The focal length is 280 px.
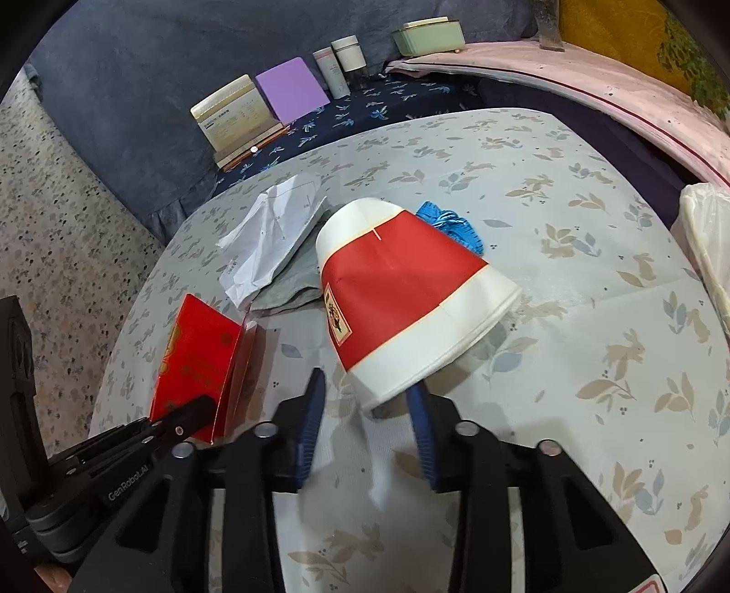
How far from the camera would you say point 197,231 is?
38.9cm

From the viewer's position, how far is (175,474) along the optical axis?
0.053 metres

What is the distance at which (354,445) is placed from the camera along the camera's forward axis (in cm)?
13.0

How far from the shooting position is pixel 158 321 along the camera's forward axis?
27.3cm

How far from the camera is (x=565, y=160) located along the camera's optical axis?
193mm

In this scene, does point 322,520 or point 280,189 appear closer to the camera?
point 322,520

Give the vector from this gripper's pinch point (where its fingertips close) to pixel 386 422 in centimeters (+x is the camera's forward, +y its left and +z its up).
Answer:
(0.3, -0.8, -2.1)

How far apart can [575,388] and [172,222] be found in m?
1.024

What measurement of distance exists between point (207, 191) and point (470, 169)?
2.802ft

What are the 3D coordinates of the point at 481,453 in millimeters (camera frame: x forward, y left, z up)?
(64, -31, -39)

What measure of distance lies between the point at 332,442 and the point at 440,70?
30.59 inches

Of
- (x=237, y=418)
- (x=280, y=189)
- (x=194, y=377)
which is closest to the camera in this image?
(x=194, y=377)

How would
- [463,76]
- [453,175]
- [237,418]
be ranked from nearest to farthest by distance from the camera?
[237,418]
[453,175]
[463,76]

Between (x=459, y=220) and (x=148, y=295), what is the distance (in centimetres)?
42.9

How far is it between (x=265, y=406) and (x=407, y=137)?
32.7cm

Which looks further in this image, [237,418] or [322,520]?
[237,418]

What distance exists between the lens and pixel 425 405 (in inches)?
3.54

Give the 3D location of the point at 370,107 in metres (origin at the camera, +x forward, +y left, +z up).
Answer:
(0.552, -0.008, 0.473)

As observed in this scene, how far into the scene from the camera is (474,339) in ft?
0.353

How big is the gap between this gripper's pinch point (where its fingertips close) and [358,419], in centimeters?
2.4

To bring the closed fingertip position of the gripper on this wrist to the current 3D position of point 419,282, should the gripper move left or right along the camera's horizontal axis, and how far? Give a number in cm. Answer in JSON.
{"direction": "right", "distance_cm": 2.1}

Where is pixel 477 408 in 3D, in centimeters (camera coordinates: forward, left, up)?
(12.0, -5.2, -4.8)

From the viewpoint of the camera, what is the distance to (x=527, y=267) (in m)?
0.150

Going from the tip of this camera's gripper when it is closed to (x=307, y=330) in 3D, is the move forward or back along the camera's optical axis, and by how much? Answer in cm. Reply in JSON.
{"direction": "forward", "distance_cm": 5.2}

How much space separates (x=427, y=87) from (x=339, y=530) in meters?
0.820

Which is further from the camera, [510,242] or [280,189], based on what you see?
[280,189]

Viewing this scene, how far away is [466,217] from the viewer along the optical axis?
7.54 inches
